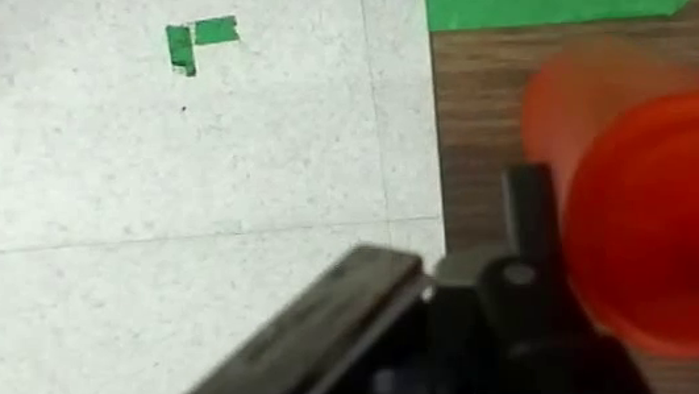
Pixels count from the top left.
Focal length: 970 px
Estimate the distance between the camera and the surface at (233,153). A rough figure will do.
approx. 998 millimetres

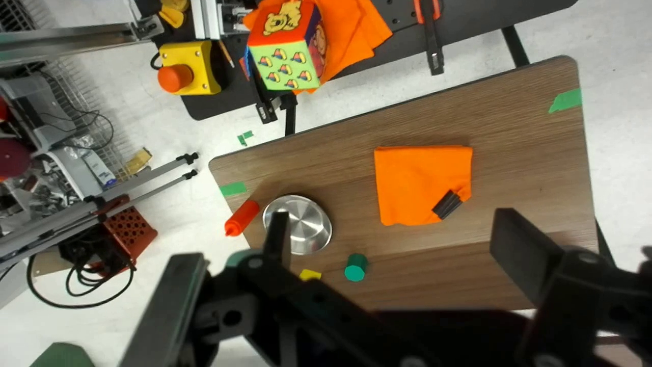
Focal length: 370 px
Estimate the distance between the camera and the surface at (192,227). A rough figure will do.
approx. 1795 millimetres

